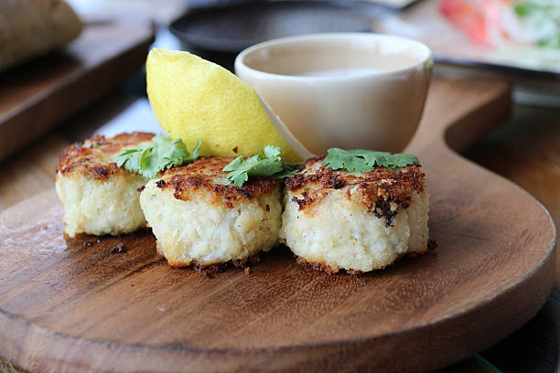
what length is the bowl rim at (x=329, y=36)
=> Approximately 85 mm.
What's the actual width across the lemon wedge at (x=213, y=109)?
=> Approximately 33 mm.
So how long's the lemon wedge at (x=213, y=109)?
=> Approximately 71 mm.
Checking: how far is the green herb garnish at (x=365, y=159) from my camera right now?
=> Approximately 342 mm.
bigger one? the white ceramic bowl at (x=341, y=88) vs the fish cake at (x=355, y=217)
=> The white ceramic bowl.
